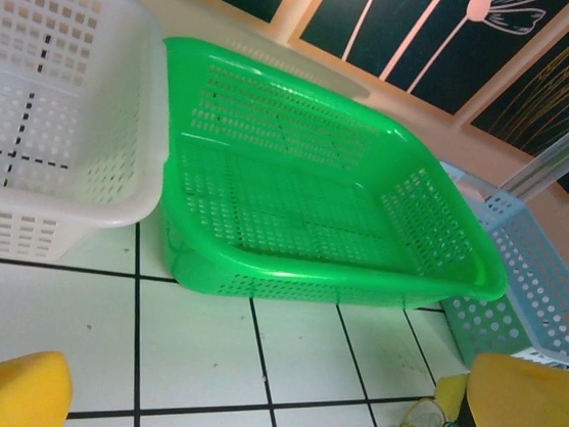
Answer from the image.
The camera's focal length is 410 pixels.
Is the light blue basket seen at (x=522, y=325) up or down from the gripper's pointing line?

Down.

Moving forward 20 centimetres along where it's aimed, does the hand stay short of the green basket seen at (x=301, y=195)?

Yes.

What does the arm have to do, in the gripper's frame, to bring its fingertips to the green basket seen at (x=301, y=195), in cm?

Right by 4.3 centimetres, down by 11.0 centimetres and forward by 38.0 centimetres.

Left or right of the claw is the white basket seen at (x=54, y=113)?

Left.

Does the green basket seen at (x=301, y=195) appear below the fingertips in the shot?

No.

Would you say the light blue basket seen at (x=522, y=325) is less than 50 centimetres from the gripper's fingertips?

Yes.

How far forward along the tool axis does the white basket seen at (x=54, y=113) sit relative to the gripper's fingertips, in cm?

29.7 centimetres.

